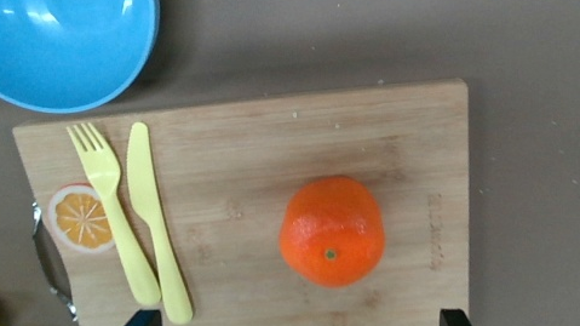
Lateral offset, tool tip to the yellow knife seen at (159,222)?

left 4.8 in

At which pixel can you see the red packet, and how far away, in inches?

I don't see the red packet anywhere in the frame.

